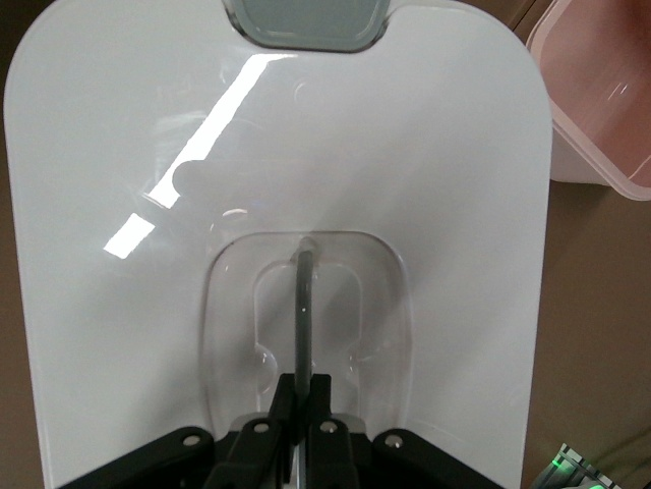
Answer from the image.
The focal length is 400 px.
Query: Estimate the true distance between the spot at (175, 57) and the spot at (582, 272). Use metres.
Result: 0.618 m
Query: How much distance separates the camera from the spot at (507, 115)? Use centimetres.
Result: I'd estimate 17.2 cm.
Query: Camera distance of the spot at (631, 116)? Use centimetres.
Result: Its depth is about 53.5 cm.
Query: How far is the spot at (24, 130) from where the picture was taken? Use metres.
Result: The depth is 0.143 m.
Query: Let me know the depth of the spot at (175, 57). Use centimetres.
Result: It's roughly 15.6 cm from the lens.
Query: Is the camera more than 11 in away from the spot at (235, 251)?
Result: No
